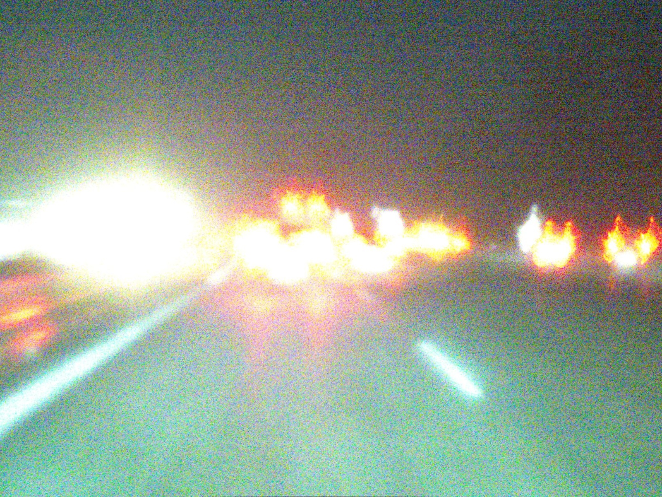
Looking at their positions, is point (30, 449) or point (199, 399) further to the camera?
point (199, 399)

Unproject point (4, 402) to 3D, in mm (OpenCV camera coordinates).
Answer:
(-2879, 1352, 12486)

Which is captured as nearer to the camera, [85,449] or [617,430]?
[85,449]

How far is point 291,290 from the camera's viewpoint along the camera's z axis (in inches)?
1228

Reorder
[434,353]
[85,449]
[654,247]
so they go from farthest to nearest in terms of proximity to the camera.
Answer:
[654,247], [434,353], [85,449]

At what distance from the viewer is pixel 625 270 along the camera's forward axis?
62.8 metres

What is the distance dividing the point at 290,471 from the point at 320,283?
22.1 metres

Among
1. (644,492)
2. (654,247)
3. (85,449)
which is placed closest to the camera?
(644,492)

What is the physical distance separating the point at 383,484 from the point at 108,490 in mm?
1633

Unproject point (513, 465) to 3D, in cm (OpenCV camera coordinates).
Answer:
(118, 140, 922)

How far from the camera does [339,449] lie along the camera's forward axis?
997 centimetres

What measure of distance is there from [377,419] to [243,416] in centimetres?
111

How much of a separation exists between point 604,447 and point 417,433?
4.49 ft

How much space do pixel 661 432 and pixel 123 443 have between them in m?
4.08

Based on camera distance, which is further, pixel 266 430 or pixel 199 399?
pixel 199 399

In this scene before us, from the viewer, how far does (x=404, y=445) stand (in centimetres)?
974

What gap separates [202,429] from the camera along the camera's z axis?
10747 mm

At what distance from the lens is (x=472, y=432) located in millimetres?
10774

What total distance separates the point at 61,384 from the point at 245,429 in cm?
325

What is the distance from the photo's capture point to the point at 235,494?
8.21 meters

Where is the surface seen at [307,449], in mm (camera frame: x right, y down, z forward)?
(-168, 1398, 9947)

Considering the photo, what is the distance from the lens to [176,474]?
891 centimetres

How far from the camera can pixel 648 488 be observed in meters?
8.60
